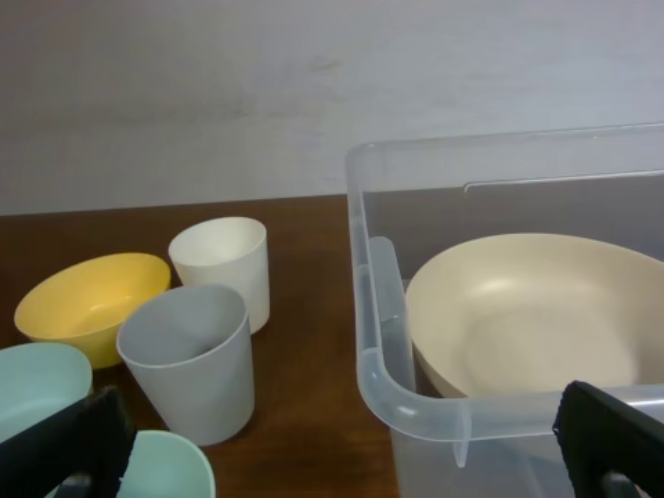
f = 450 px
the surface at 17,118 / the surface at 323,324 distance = 53.8 centimetres.
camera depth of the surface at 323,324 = 38.7 centimetres.
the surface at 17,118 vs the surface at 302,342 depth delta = 25.1 centimetres.
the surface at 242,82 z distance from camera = 56.8 centimetres.
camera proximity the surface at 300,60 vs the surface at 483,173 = The surface at 483,173.
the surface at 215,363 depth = 25.2 centimetres.
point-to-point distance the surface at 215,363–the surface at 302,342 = 12.6 centimetres.
